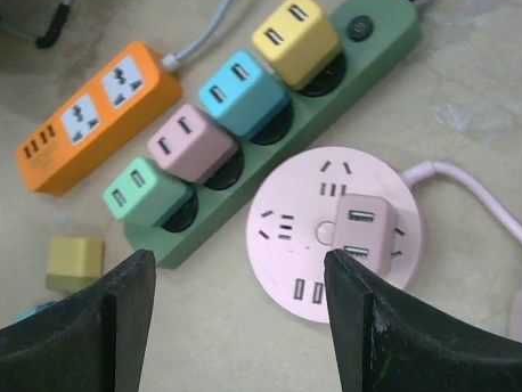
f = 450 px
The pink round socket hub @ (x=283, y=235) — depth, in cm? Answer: Looks like 28.5 centimetres.
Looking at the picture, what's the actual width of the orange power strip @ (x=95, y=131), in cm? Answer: My estimate is 5.8 centimetres.
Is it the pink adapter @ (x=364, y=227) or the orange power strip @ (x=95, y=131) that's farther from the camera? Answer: The orange power strip.
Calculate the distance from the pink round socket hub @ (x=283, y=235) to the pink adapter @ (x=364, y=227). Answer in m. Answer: Around 0.074 metres, point to point.
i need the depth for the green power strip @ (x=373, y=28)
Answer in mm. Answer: Roughly 275 millimetres from the viewpoint.
